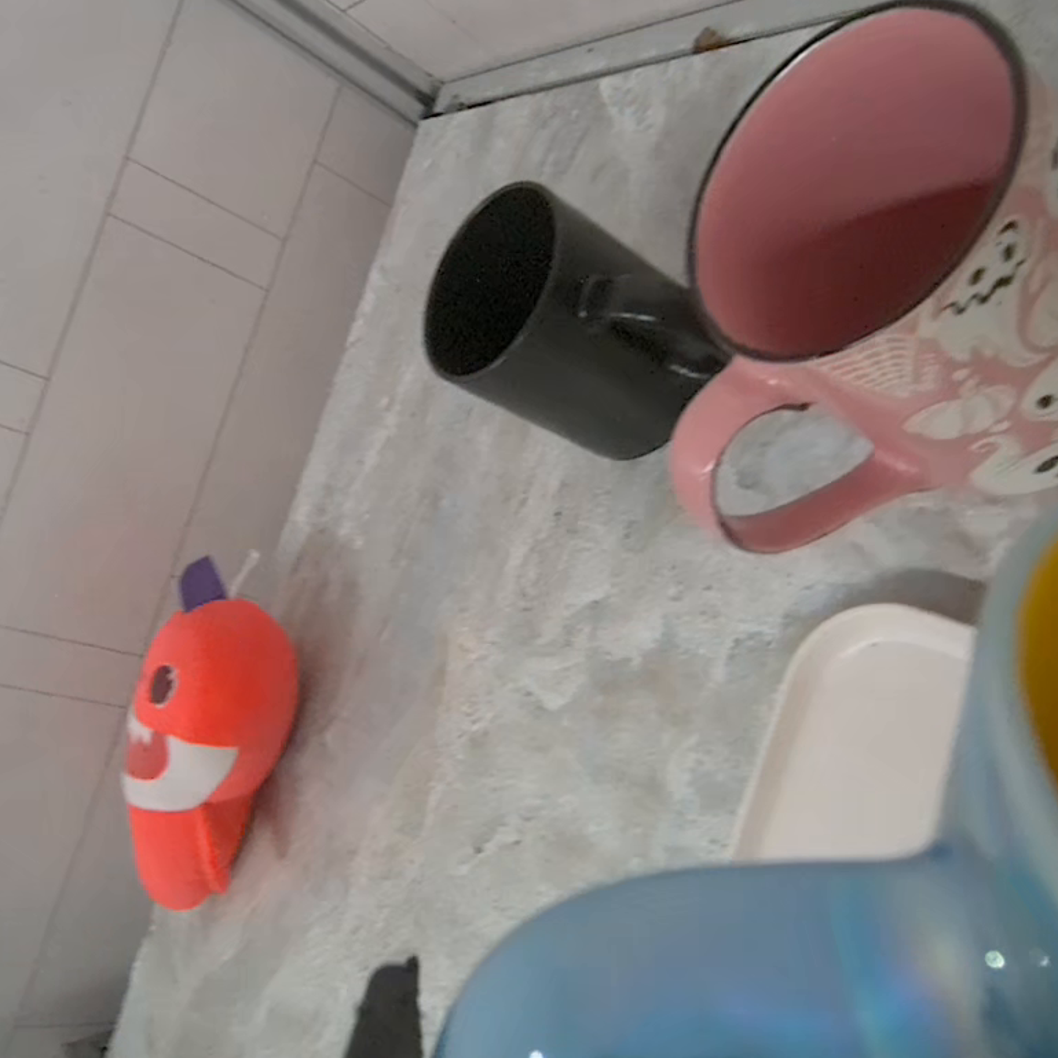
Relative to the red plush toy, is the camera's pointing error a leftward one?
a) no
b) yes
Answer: a
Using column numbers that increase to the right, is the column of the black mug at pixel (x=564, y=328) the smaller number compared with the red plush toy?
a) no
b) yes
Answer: a
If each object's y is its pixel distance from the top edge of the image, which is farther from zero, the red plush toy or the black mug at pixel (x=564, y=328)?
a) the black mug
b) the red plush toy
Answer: b
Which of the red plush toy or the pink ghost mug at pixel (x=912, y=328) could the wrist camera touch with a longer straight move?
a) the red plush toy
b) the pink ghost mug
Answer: a
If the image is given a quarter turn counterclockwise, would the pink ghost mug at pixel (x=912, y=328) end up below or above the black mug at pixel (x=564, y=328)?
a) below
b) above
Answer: b
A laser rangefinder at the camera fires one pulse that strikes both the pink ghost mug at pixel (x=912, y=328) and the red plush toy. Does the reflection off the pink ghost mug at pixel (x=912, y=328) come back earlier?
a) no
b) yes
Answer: b
